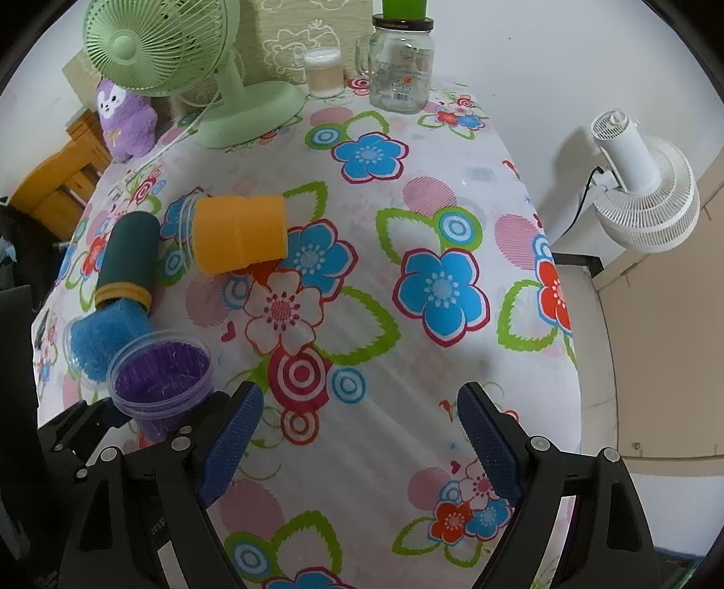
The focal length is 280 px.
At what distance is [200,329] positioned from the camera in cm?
21.6

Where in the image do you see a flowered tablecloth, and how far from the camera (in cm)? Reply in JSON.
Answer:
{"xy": [407, 190], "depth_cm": 26.2}

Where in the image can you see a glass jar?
(401, 67)

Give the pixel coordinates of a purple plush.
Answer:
(126, 120)

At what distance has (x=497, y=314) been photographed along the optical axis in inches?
8.31

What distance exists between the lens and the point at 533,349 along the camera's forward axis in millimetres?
198

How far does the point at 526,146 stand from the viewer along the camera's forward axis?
0.490 meters

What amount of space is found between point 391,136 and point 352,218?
0.139 m

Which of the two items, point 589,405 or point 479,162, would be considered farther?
point 589,405

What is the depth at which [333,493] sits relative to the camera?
0.164 m

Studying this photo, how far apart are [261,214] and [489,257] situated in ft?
0.636

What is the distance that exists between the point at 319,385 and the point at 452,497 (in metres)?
0.134

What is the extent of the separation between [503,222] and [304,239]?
19.4cm

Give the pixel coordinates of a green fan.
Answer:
(180, 58)

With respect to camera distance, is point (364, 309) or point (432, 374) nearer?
point (432, 374)

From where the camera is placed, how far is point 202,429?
0.244ft

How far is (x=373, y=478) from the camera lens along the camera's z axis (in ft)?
0.551

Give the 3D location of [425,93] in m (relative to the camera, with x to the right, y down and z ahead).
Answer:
(0.084, -0.270, 0.295)

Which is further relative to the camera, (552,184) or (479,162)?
(552,184)

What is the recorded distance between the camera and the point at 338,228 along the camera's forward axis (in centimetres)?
24.7

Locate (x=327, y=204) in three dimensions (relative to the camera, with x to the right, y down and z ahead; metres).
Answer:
(-0.033, -0.087, 0.258)
